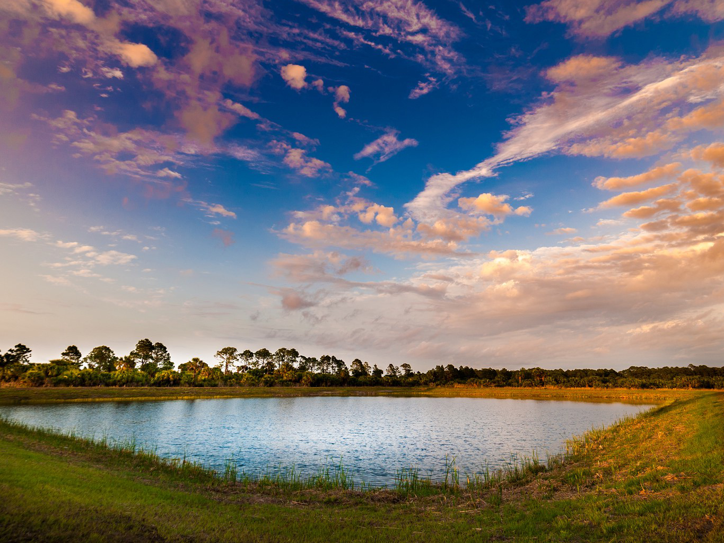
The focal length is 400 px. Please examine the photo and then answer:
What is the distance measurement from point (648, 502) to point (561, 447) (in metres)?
27.0

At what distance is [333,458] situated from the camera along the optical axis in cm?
3620

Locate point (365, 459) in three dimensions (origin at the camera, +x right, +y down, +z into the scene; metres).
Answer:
(0.65, 17.00, 35.76)

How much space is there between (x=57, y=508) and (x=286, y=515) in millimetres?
7825

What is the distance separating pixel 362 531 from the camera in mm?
15047

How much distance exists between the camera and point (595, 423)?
57.4m

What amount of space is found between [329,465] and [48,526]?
23.7 m

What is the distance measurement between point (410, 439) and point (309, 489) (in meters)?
24.4

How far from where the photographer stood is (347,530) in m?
15.1

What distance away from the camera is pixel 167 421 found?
62605mm

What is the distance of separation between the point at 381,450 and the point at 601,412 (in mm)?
59065

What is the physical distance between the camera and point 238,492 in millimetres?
22655

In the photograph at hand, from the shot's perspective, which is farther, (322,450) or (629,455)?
(322,450)

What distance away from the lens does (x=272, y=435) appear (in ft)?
166

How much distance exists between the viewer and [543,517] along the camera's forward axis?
15.6 metres

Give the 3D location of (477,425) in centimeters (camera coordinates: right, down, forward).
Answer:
(1759, 2319, 5777)

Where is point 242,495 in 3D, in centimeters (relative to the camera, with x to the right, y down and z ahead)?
(-613, 1197, 2186)

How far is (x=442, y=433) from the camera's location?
165 ft

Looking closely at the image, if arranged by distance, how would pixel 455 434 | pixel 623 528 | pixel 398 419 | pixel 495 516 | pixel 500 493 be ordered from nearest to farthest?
pixel 623 528
pixel 495 516
pixel 500 493
pixel 455 434
pixel 398 419

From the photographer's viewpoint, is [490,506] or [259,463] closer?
[490,506]

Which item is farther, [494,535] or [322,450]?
[322,450]

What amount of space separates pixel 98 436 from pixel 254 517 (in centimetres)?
3840

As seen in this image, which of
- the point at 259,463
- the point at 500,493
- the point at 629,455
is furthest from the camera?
the point at 259,463
